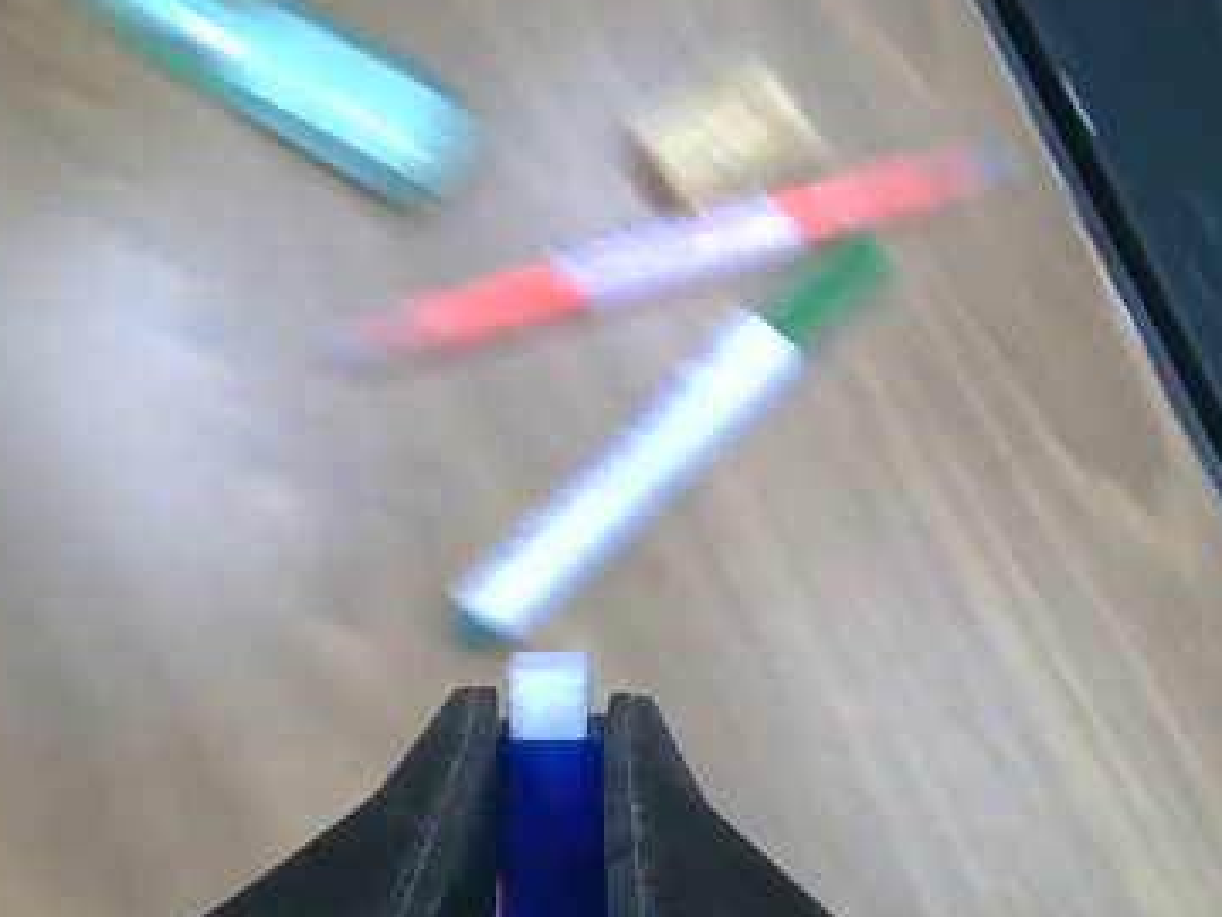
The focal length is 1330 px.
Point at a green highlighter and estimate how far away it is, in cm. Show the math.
Pixel: (276, 66)
Endpoints: (228, 108), (289, 2)
Size in pixels = √((289 − 228)² + (108 − 2)²) = 122 px
Physical size ≈ 2.5 cm
Depth = focal length × physical size / size in pixels = 1330 × 2.5 / 122 = 27.3 cm
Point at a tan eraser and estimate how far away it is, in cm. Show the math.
Pixel: (728, 134)
Endpoints: (654, 172), (794, 102)
Size in pixels = √((794 − 654)² + (172 − 102)²) = 157 px
Physical size ≈ 3.4 cm
Depth = focal length × physical size / size in pixels = 1330 × 3.4 / 157 = 28.8 cm
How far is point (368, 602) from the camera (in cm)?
27.7
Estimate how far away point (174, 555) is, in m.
0.274
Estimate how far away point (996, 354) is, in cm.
29.4
